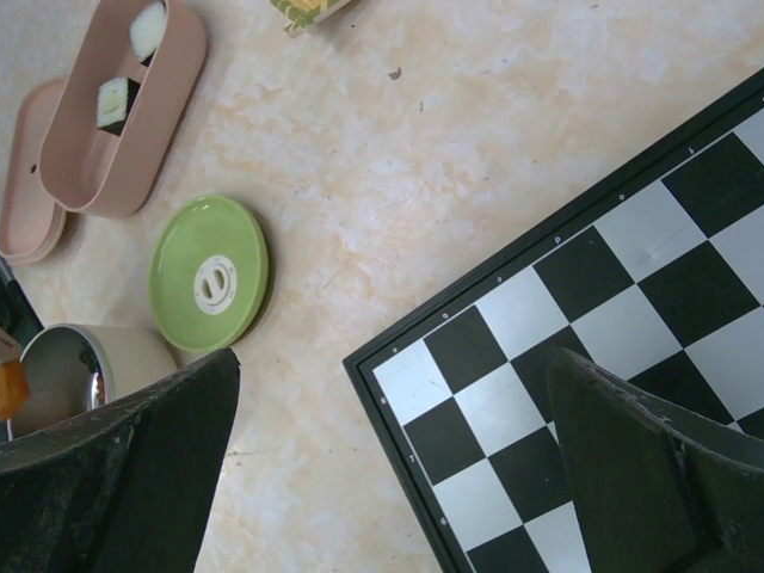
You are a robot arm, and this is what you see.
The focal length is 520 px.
Suppose the green round lid at (210, 257) and a cup placed at the exact middle of the image trade positions. Which way does the green round lid at (210, 257) travel, right or left?
Right.
Would the checkerboard at (720, 281) have to move leftward in the picture to reach its centre?
Yes.
